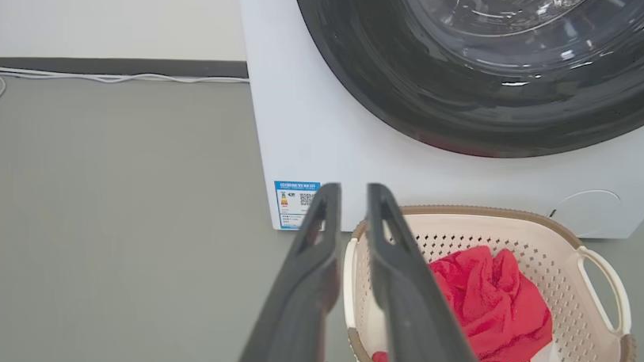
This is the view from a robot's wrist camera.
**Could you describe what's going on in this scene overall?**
A white front-loading washing machine with a dark-rimmed round door stands on a grey floor near a pale wall. In front of it is a light-coloured laundry basket holding bright red fabric. Two blurry dark gripper fingers reach in from the bottom of the view.

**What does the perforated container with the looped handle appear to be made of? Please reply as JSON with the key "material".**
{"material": "plastic"}

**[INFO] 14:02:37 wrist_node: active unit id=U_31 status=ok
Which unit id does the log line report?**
U_31

**What's the range from the camera to the basket near <565, 292>? [mm]**
469

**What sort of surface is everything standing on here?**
A plain grey floor

